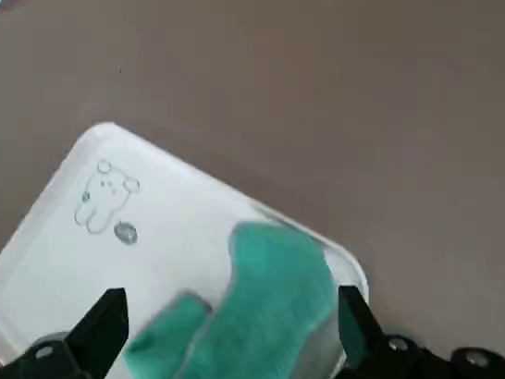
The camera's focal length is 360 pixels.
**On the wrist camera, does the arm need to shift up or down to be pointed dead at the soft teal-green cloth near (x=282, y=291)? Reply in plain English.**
Camera frame says down.

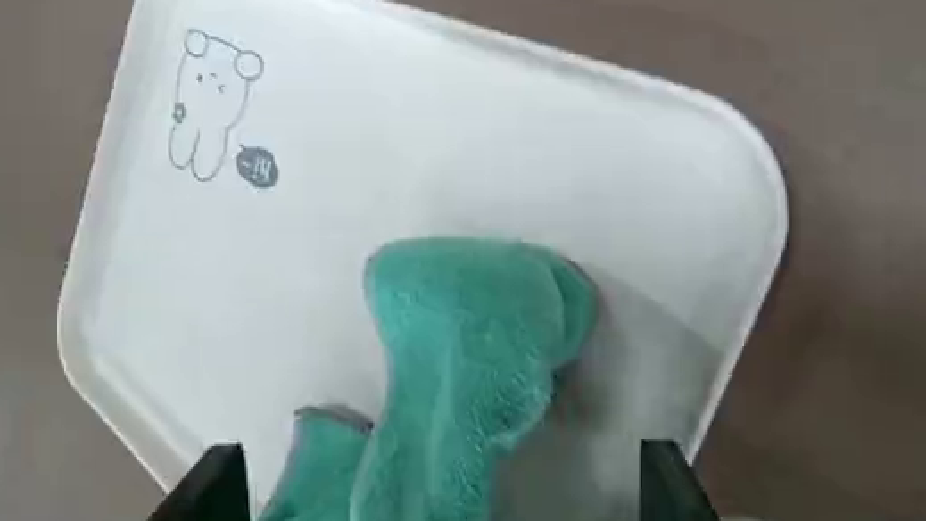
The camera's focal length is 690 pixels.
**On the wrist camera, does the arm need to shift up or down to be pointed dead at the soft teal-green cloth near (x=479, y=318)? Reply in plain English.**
Camera frame says up.

